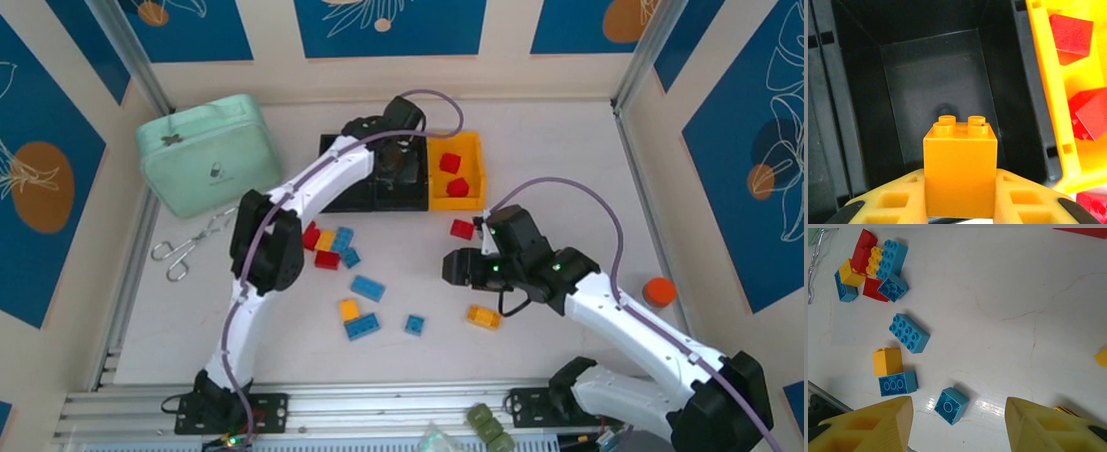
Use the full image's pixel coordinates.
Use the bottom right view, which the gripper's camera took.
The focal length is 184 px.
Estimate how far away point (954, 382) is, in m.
0.25
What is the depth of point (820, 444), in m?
0.05
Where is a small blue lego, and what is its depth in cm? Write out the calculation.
Position in the image: (952, 405)
Opposite edges: (942, 417), (959, 392)
Size in the image = sqrt((959 - 942)^2 + (417 - 392)^2) = 30 px
Actual size: about 3.8 cm
Depth = focal length * actual size / size in the image = 184 * 3.8 / 30 = 23.3 cm
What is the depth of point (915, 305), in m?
0.28
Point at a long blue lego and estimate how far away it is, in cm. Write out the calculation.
Position in the image: (910, 333)
Opposite edges: (893, 319), (924, 347)
Size in the image = sqrt((924 - 893)^2 + (347 - 319)^2) = 42 px
Actual size: about 6.5 cm
Depth = focal length * actual size / size in the image = 184 * 6.5 / 42 = 28.5 cm
